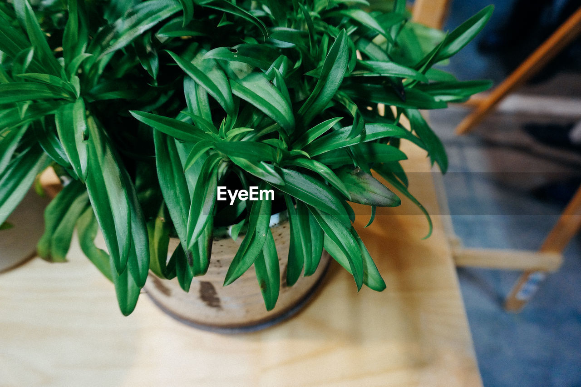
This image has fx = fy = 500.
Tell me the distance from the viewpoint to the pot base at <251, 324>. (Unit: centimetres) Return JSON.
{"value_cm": 42.2}

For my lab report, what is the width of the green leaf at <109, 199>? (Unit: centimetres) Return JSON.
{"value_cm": 2.1}

